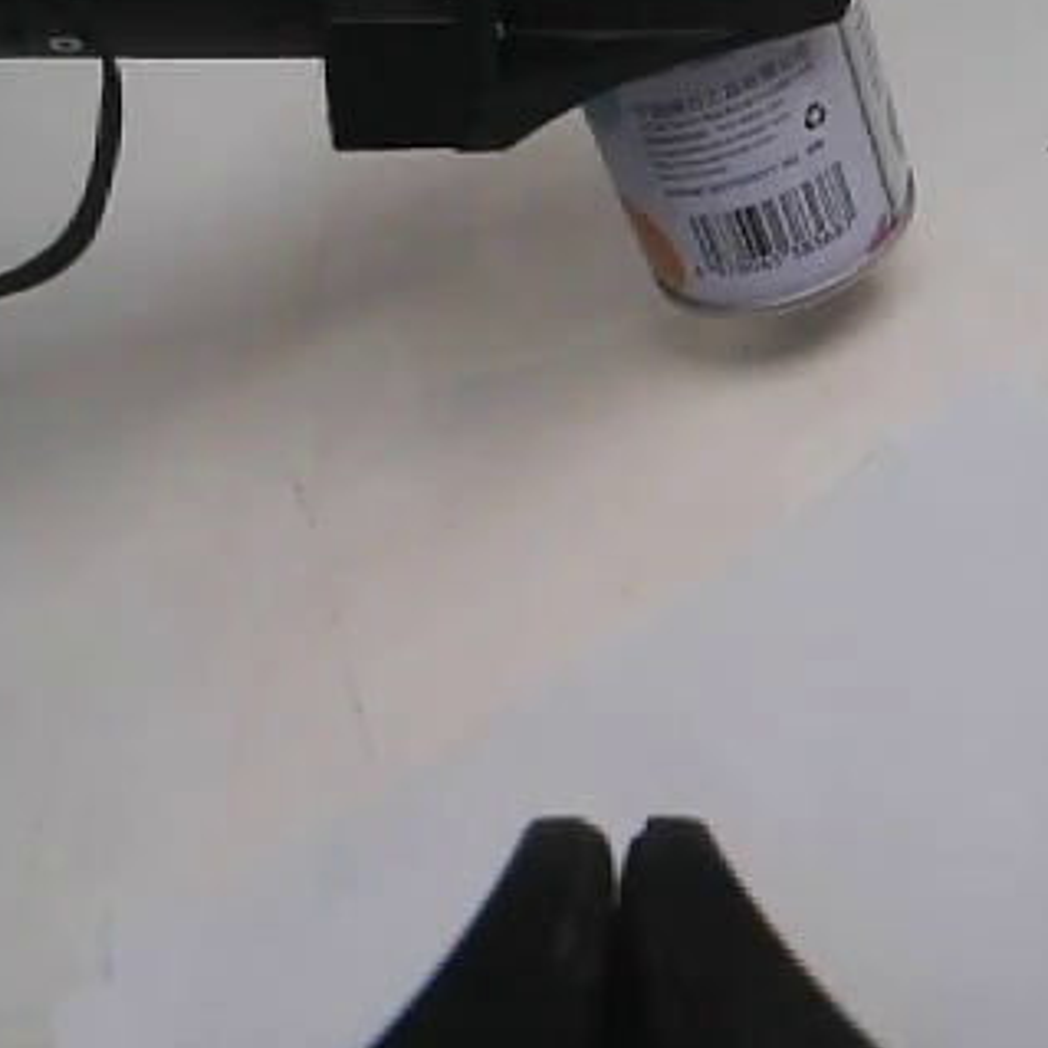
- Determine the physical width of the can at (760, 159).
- 0.059 metres
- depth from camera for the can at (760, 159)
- 0.328 metres
